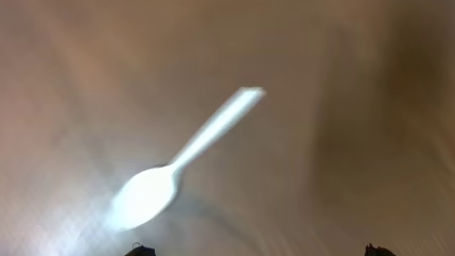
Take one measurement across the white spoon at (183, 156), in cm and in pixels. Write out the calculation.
Real span: about 17.5 cm
Edge pixels: (114, 227), (253, 87)
Apparent span = sqrt((253 - 114)^2 + (227 - 87)^2) = 197 px
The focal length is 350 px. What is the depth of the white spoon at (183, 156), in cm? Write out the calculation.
Depth = focal length * real span / apparent span = 350 * 17.5 / 197 = 31.1 cm
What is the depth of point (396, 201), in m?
0.319
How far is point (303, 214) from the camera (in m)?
0.313
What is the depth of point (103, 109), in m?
0.303
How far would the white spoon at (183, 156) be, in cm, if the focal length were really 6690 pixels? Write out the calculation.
Depth = focal length * real span / apparent span = 6690 * 17.5 / 197 = 594.3 cm
